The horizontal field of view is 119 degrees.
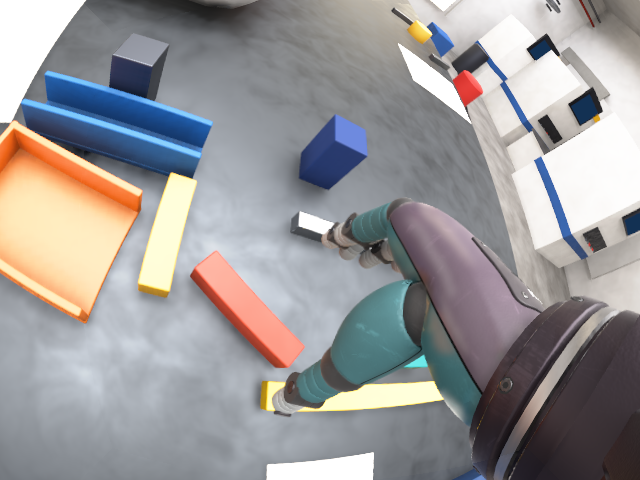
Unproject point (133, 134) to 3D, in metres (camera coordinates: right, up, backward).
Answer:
(-0.183, 0.103, -0.251)

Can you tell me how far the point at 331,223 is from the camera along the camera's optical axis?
386 mm

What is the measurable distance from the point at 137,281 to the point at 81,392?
0.120 meters

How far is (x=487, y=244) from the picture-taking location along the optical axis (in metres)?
0.673

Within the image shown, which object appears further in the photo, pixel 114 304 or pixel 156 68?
pixel 156 68

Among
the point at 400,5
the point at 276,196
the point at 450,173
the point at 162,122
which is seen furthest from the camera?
the point at 400,5

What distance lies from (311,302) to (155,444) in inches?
9.05

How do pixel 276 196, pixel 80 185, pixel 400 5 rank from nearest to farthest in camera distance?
pixel 80 185
pixel 276 196
pixel 400 5

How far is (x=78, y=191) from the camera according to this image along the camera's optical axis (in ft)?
0.790

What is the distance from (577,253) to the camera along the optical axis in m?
3.550

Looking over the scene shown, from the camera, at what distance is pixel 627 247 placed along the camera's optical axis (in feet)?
10.623

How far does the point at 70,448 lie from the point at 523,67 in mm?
6811

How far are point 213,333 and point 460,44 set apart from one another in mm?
7848

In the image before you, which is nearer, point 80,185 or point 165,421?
point 165,421

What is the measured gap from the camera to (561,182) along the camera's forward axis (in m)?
3.297

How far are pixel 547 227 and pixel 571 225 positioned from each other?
14.58 inches

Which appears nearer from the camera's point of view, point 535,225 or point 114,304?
point 114,304

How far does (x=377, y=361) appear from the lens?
0.327ft

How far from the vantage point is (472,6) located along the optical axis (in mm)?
4695

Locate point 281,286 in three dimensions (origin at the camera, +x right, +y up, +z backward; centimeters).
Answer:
(-4.3, -5.2, -34.0)

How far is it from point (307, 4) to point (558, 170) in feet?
14.246

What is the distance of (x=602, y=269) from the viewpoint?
3596mm

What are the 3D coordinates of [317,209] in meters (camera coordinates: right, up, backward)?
(-0.003, 0.041, -0.412)
